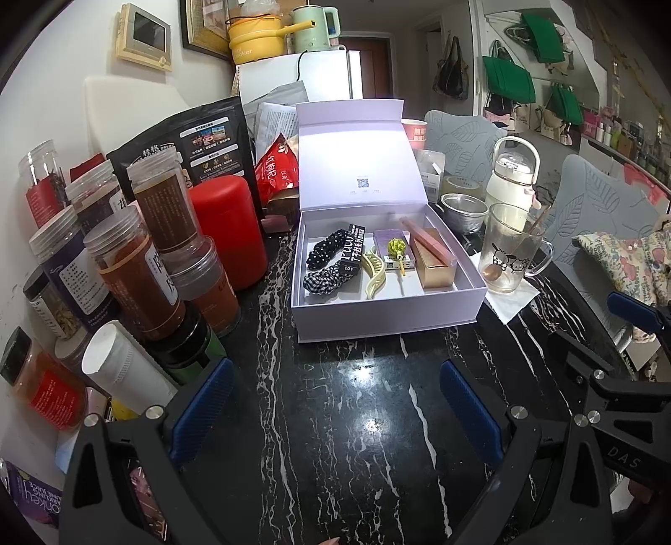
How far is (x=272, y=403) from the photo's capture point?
0.236 m

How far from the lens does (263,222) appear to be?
0.461m

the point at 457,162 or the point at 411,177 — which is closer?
the point at 411,177

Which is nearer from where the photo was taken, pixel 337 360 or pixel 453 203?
pixel 337 360

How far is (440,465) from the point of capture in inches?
6.80

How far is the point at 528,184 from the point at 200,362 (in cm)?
56.3

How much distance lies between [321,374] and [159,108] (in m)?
0.623

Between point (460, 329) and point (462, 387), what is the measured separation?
0.226 m

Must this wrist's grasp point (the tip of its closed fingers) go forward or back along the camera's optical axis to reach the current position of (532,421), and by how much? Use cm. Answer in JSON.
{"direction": "back", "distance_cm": 7.5}

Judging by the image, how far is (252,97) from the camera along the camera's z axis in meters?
0.804

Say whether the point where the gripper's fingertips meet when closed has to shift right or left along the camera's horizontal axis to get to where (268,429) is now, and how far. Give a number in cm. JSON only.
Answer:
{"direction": "left", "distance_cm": 6.4}

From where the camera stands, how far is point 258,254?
36.2 cm

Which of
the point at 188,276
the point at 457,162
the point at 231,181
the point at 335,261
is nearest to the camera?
the point at 188,276

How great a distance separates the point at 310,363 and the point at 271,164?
0.383 metres

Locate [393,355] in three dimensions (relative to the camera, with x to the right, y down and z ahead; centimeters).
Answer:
(6.5, 7.9, 27.0)

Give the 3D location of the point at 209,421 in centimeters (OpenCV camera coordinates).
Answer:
(-4.9, 5.4, 8.2)

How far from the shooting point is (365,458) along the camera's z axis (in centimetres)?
18.9

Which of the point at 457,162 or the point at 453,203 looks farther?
the point at 457,162

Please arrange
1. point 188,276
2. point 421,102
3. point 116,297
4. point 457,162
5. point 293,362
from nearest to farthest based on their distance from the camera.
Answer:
point 116,297
point 188,276
point 293,362
point 457,162
point 421,102

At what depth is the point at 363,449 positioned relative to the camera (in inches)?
7.72

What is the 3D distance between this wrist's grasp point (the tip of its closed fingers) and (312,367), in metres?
0.150

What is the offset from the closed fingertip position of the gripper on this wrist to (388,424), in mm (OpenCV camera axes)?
(52, 97, 82)

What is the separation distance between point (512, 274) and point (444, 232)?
0.123 metres

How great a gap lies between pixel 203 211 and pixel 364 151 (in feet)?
1.046

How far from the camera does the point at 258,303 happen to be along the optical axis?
1.133 ft

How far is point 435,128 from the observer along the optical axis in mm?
785

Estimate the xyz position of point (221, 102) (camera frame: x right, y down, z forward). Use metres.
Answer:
(-0.185, -0.300, 0.316)
